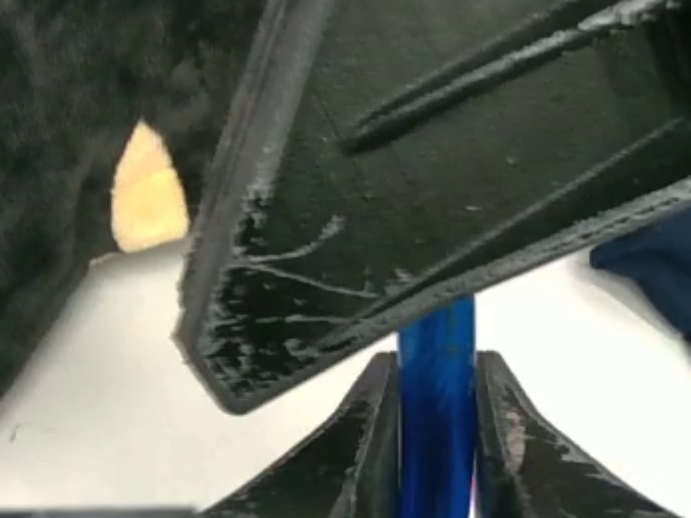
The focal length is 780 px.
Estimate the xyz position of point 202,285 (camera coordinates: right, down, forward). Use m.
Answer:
(-0.016, 0.003, 0.093)

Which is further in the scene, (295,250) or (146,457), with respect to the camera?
(146,457)

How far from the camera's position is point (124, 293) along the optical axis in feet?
1.336

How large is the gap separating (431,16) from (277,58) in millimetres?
17

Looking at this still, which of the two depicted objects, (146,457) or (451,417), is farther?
(146,457)

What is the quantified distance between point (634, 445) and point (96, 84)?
1.017ft

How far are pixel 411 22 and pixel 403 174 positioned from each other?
17 mm

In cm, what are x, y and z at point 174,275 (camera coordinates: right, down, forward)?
(-8.8, 0.9, 42.0)

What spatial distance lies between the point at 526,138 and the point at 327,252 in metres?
0.028

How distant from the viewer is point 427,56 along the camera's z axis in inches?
3.43

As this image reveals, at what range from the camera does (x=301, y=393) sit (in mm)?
385

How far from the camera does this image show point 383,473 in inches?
3.49

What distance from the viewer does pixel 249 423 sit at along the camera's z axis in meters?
0.370

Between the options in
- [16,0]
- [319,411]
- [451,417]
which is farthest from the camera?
[319,411]

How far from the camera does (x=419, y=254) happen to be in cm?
9.5

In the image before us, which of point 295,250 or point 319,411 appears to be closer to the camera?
point 295,250

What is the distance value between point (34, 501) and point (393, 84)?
11.92 inches

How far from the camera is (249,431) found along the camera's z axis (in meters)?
0.368

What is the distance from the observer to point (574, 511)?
74 mm

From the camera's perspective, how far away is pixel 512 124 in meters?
0.091

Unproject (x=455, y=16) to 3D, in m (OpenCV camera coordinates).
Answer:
(0.012, -0.027, 0.086)

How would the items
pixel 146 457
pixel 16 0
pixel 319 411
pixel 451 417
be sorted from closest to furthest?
pixel 451 417
pixel 16 0
pixel 146 457
pixel 319 411

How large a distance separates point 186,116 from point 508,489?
0.306 metres
